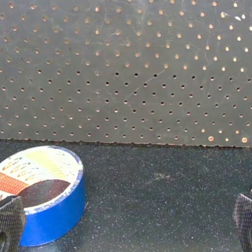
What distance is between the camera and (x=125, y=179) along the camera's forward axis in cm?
28.8

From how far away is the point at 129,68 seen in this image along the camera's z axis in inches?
11.83

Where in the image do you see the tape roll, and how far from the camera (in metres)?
(36,192), 0.267 metres

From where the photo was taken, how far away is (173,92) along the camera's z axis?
0.313 meters

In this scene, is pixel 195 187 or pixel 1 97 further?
pixel 1 97

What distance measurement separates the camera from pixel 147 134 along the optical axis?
0.338 metres

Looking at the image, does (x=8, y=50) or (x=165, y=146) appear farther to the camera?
(x=165, y=146)

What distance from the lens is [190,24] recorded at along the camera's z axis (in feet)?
0.914

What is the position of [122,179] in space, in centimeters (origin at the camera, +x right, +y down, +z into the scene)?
(-0.4, 6.7, 28.8)

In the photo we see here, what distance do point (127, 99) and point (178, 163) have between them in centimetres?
11.4

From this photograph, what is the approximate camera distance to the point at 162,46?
289mm

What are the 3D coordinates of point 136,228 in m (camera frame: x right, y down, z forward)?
(0.011, 0.105, 0.233)

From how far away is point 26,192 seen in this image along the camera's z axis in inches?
10.49

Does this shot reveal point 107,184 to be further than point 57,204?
Yes

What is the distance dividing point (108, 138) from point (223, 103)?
0.561 feet

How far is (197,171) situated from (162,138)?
0.069m

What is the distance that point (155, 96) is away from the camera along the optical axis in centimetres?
31.5

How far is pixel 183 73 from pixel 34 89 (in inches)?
7.97
